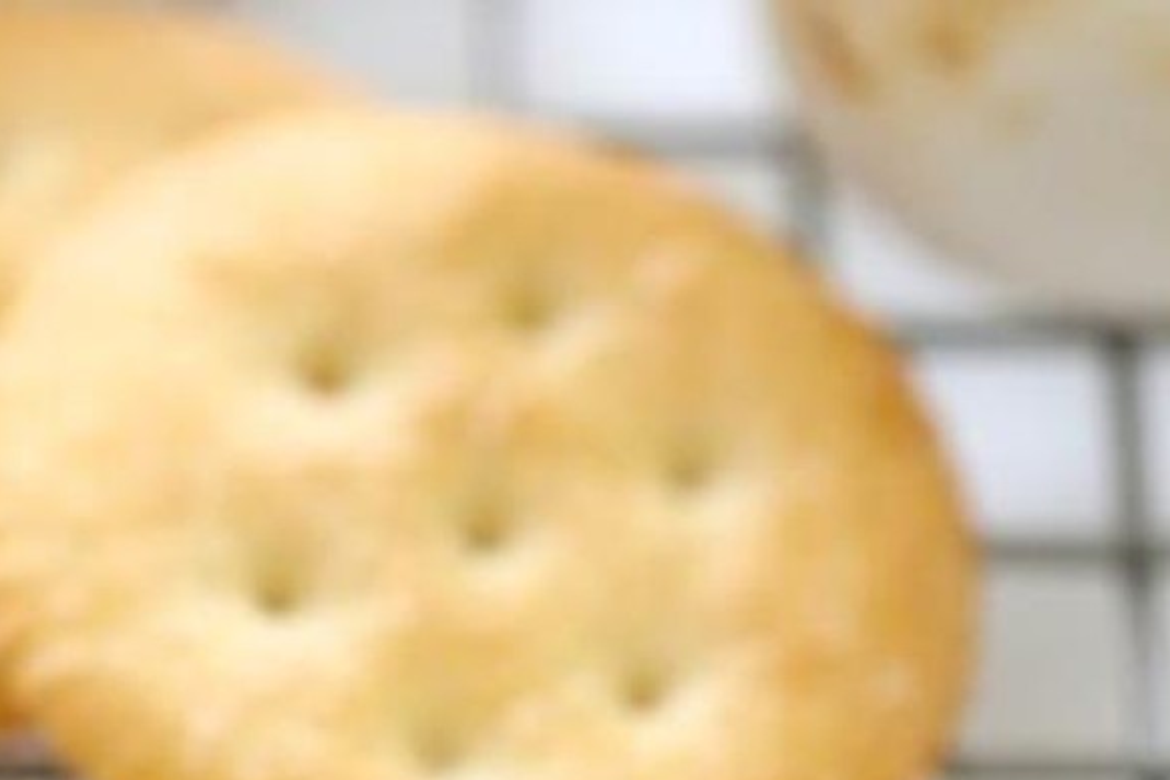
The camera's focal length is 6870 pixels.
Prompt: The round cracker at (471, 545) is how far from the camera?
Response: 0.327 meters

